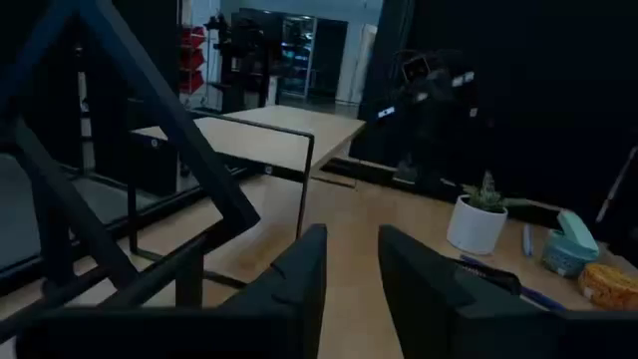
1. Give me the range from the camera to the spot at pixel column 369, row 231. In centimetres, please. Roughly is fine. Number only.
51
2. The spot at pixel column 242, row 155 — depth in centimetres? Roughly is fine. Number only.
31
3. In three-dimensional space, how far apart are the spot at pixel column 369, row 231 and the spot at pixel column 164, row 57 in centimetres? Roughly is fine. Number only.
155
